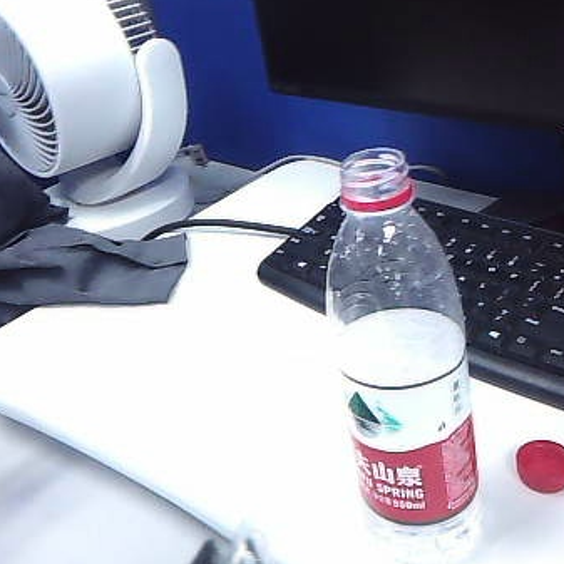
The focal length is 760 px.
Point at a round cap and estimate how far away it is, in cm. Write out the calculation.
Position in the image: (548, 466)
Opposite edges: (545, 440), (545, 494)
Apparent size = 494 - 440 = 54 px
Actual size: about 3.2 cm
Depth = focal length * actual size / apparent size = 760 * 3.2 / 54 = 45.0 cm
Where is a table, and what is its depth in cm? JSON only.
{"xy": [173, 390], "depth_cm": 56.5}
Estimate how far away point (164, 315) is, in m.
0.650
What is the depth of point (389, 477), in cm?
37.5
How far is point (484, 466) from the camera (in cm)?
46.3
